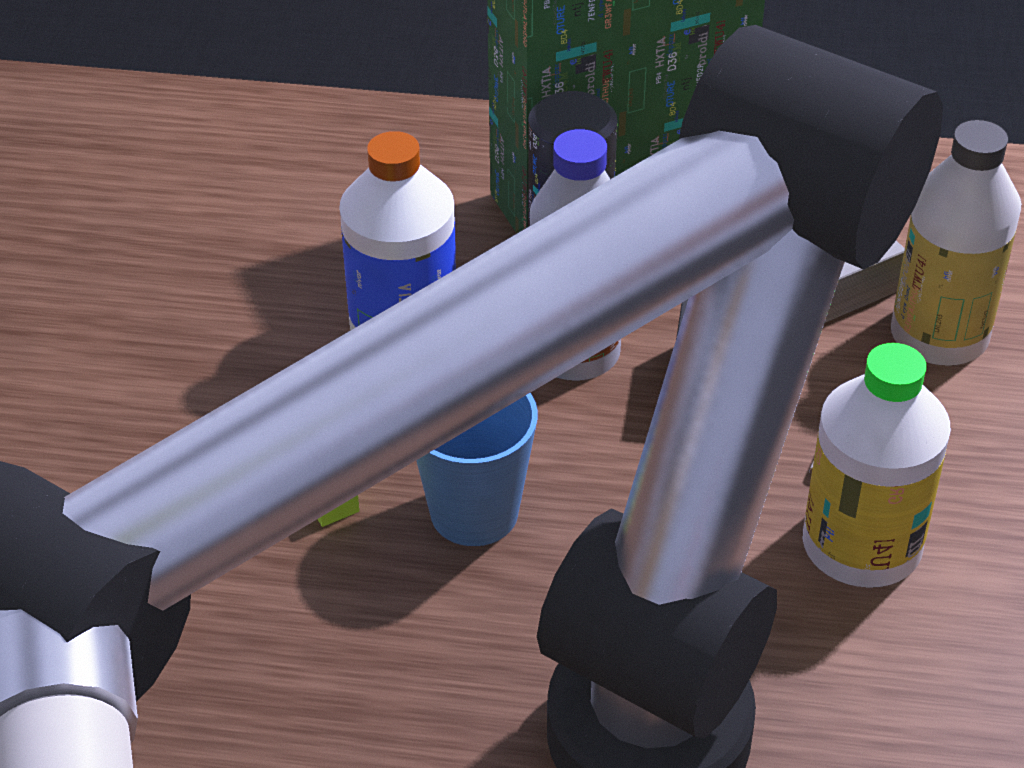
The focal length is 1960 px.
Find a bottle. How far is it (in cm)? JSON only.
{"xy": [876, 471], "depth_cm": 101.5}
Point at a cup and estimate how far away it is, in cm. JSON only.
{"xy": [481, 484], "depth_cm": 105.5}
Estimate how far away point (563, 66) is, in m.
1.187
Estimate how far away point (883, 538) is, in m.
1.051
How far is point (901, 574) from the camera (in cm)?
108.0
